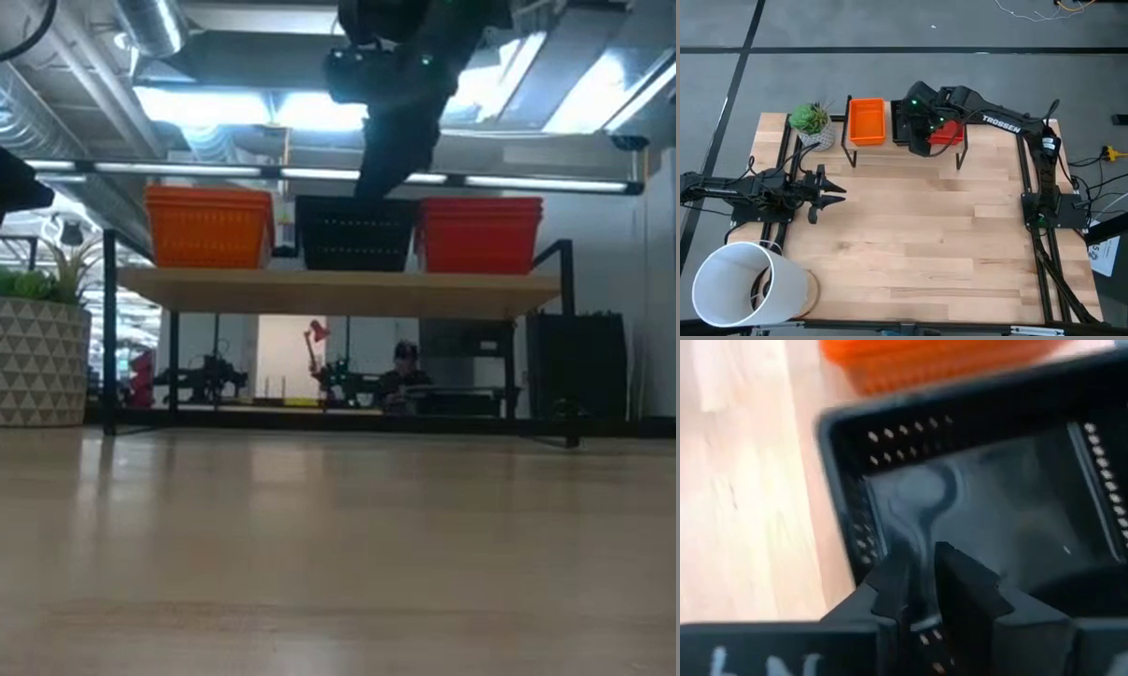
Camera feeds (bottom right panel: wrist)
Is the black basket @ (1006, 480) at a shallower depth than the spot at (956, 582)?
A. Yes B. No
B. No
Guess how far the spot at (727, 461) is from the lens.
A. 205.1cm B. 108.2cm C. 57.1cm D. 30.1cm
D. 30.1cm
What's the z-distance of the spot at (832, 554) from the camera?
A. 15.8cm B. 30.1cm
B. 30.1cm
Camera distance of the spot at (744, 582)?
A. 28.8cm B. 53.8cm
A. 28.8cm
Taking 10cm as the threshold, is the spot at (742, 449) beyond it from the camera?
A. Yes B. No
A. Yes
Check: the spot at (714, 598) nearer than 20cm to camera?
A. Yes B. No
B. No
